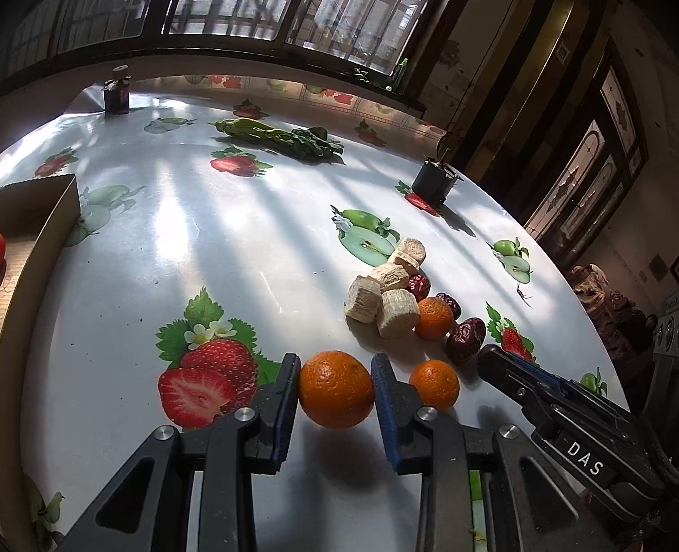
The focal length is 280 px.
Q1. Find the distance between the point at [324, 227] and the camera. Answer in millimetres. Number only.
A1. 248

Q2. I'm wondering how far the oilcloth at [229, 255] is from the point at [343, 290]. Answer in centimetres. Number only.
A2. 8.6

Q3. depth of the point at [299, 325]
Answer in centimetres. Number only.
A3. 16.5

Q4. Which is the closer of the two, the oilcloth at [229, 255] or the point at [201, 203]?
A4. oilcloth at [229, 255]

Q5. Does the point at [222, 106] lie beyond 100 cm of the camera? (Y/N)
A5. N

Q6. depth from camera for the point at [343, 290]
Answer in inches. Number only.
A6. 7.9

